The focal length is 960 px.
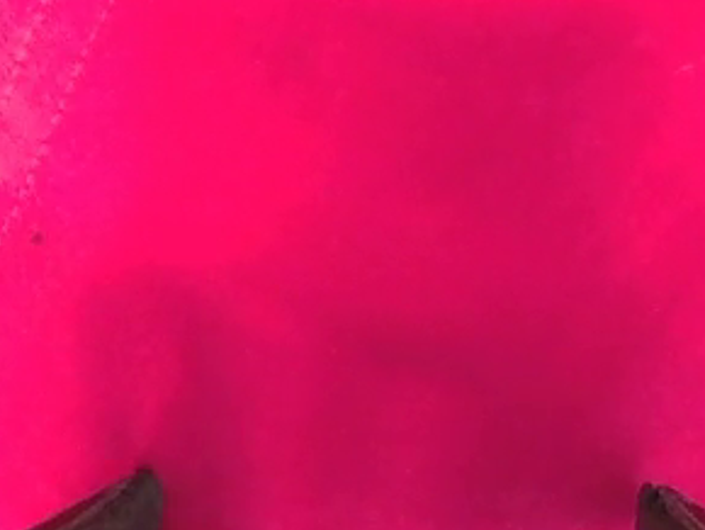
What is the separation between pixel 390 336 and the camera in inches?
5.43

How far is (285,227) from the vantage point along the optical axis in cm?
13.3

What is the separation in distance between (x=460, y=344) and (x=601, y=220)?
27 mm

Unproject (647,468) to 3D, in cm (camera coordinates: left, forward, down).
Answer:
(-4.7, 14.4, 3.2)

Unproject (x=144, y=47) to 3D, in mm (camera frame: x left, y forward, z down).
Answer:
(26, 126, -27)

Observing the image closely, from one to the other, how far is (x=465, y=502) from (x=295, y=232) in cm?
5.1

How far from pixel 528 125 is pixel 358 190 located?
24 mm

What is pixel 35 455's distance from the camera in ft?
0.48

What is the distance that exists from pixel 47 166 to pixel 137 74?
0.02 meters

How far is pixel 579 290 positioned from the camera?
134 mm

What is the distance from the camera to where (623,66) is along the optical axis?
123 millimetres

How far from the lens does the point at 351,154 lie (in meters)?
0.13

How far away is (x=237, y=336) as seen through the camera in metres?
0.14

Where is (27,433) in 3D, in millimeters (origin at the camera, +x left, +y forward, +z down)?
(49, 146, 26)

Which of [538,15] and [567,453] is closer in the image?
[538,15]

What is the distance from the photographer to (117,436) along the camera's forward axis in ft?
0.48

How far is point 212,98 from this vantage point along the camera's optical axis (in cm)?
12.7

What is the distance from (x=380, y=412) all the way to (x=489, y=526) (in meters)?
0.03

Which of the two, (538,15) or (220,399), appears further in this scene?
(220,399)

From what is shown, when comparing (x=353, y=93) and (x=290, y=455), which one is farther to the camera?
(x=290, y=455)
